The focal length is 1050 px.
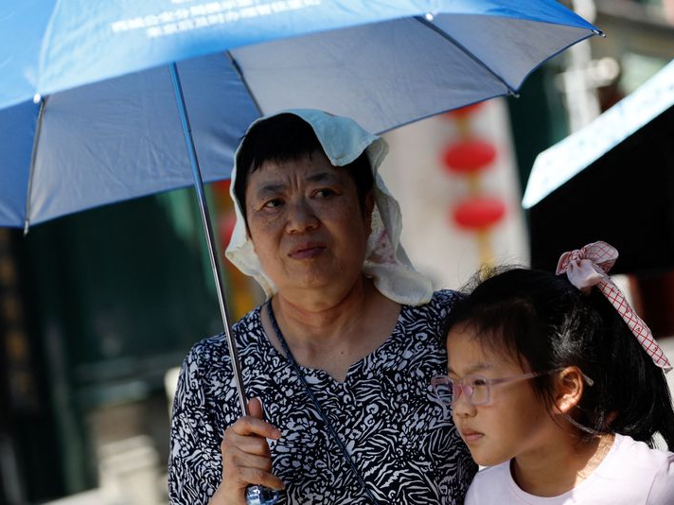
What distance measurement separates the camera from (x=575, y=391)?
244 centimetres

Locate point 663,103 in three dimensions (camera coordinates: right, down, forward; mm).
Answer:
(995, -455, 3205)

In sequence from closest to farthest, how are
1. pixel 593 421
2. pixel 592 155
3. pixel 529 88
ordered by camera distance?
pixel 593 421
pixel 592 155
pixel 529 88

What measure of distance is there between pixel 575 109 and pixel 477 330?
1118cm

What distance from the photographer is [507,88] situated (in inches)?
127

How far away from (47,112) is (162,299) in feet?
15.5

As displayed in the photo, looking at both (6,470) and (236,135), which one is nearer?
(236,135)

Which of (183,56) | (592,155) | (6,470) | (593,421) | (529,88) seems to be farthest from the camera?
(529,88)

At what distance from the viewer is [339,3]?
2.11m

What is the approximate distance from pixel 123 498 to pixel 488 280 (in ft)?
17.4

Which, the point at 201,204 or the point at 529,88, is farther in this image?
the point at 529,88

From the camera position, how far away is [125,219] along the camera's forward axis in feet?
25.4

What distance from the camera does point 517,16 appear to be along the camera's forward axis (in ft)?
7.26

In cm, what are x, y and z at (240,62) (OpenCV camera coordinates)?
(-31, -61, 340)

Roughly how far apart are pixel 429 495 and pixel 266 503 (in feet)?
1.35

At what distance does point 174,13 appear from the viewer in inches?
81.7

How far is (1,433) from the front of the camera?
7072 mm

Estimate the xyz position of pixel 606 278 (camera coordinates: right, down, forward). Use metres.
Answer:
(0.65, 0.06, 2.54)

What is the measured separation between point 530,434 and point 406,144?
346 inches

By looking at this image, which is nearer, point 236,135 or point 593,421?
point 593,421

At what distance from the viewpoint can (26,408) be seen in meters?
7.24

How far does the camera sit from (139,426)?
303 inches

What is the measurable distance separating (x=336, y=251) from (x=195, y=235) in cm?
548
